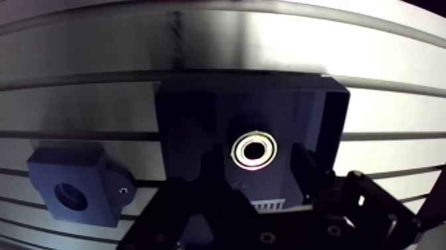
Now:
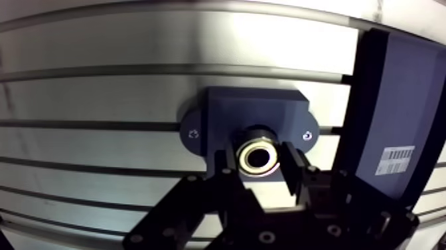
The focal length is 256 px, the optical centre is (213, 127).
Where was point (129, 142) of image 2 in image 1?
[12, 182]
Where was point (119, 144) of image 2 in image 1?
[7, 183]
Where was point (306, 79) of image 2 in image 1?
[112, 138]
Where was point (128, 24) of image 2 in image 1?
out of view
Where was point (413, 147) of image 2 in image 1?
[284, 199]
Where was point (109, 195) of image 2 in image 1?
[16, 217]
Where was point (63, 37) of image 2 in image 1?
out of view
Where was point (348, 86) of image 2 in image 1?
[157, 143]
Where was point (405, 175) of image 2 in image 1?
hidden
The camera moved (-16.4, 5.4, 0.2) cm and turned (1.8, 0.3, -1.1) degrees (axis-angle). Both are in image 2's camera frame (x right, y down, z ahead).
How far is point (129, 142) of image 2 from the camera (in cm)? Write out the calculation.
Same point in image 1: (12, 182)
Lens distortion: too large to triangulate
Depth by eye ≈ 22.0 cm
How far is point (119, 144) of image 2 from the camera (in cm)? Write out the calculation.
Same point in image 1: (7, 183)
Lens distortion: too large to triangulate
Depth by eye ≈ 22.1 cm
